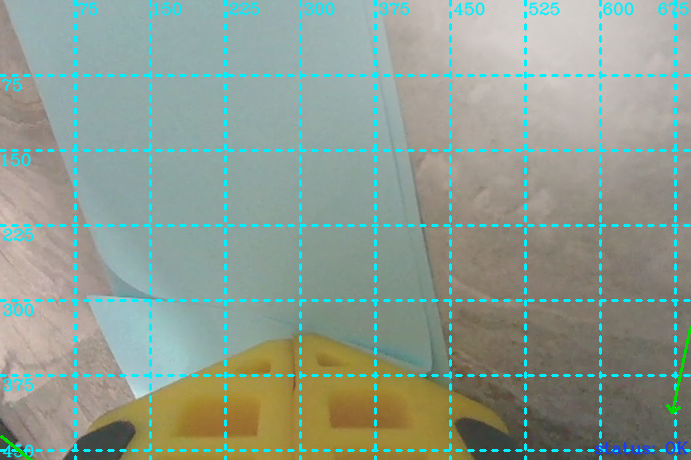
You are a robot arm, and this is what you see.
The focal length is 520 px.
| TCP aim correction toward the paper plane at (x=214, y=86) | Left: 1.3 centimetres and up: 4.7 centimetres |
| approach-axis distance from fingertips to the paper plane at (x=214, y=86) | 1.5 centimetres |
